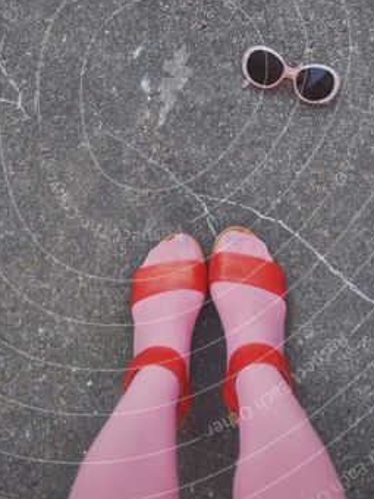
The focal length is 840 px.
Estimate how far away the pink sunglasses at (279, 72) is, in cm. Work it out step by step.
Edges: (241, 61), (338, 91)
Actual span ≈ 19.0 cm
Span in the image = √((338 - 241)² + (91 - 61)²) = 102 px
Distance from the camera = focal length × actual span / span in the image = 840 × 19.0 / 102 = 156.5 cm
